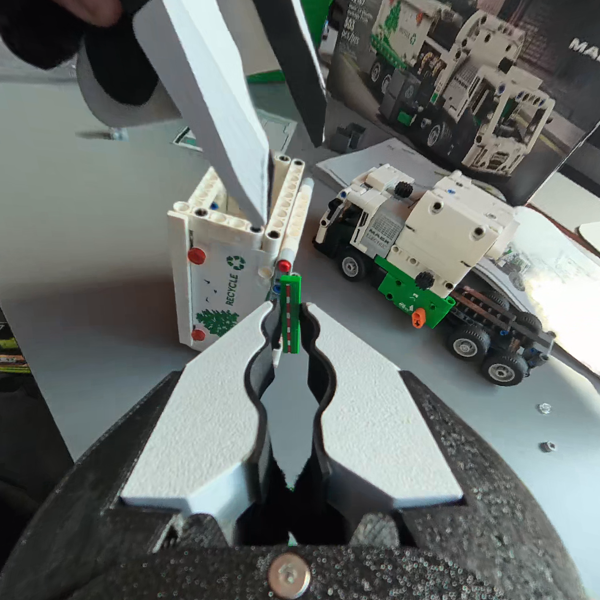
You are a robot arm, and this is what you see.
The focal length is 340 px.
Taking depth into account, what's the distance between the green strip located at [290, 315] and the spot at pixel [597, 328], in centimetres? 36.4 centimeters
Is the separation between the green strip located at [290, 315] and the camera under 34 centimeters? yep
How far away does the spot at pixel [323, 330] sit from the point where this was shot, in centimetres? 11.3 centimeters
From where this photo was taken, how far away is the spot at pixel [527, 269], in centimetres? 36.3 centimeters
Could you estimate how far the spot at pixel [462, 545] is from the camera, in centimetres? 5.2 centimeters
From this vantage point, how far off is the spot at pixel [398, 522], in centimetres? 5.7 centimeters
